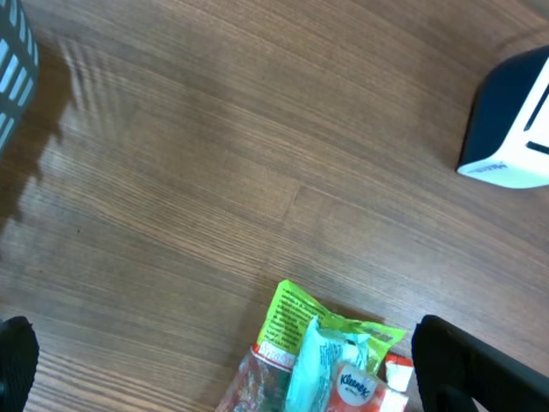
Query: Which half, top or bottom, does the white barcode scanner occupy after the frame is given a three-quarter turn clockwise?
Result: top
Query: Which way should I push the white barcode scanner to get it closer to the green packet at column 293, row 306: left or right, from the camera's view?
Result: left
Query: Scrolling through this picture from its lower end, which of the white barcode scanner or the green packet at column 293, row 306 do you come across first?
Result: the green packet
